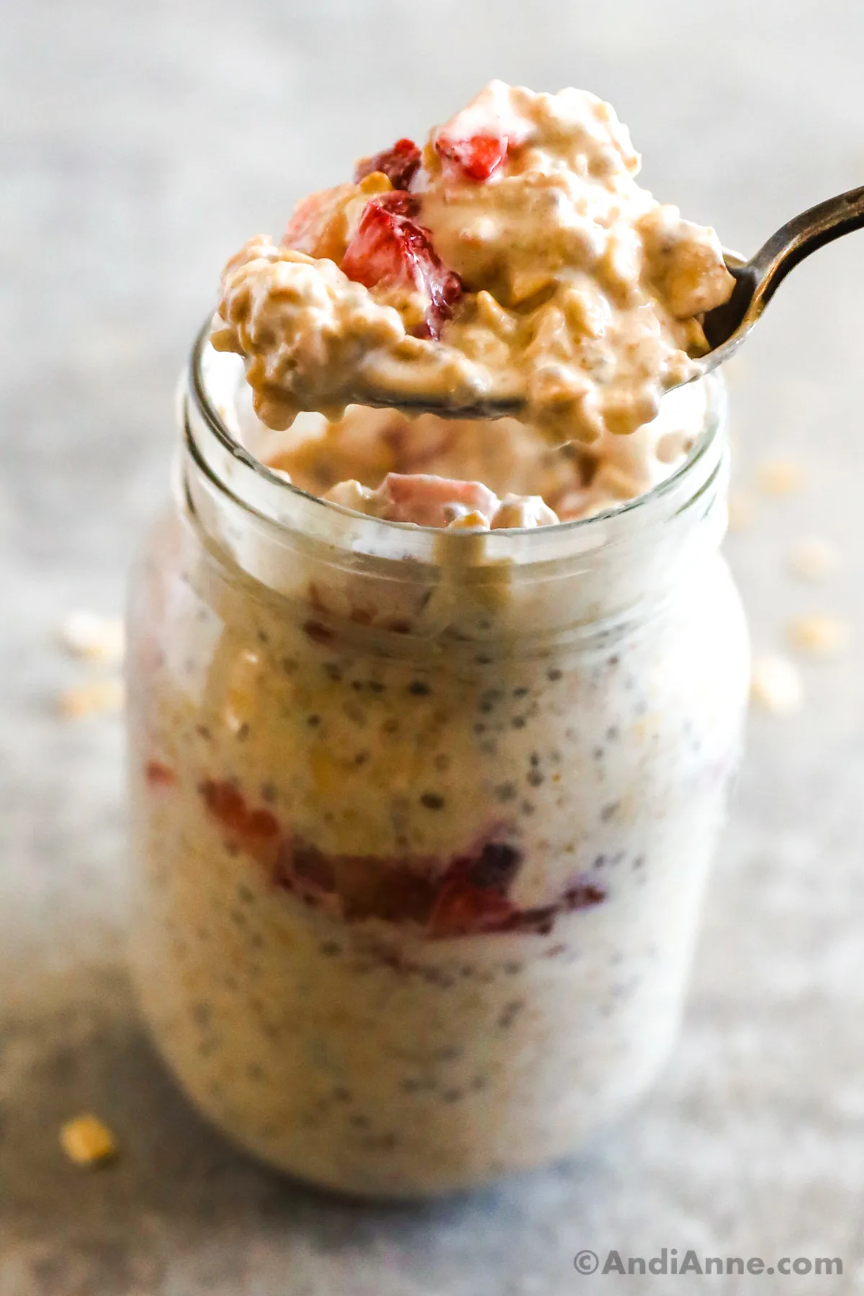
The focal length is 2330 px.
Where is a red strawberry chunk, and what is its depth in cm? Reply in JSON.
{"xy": [402, 258], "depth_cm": 30.8}
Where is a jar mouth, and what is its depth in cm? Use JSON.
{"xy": [413, 536], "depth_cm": 31.2}
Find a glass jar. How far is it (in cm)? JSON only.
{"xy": [420, 806], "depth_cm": 32.5}
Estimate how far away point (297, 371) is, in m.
0.301
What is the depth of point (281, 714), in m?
0.330
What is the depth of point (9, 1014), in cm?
41.3
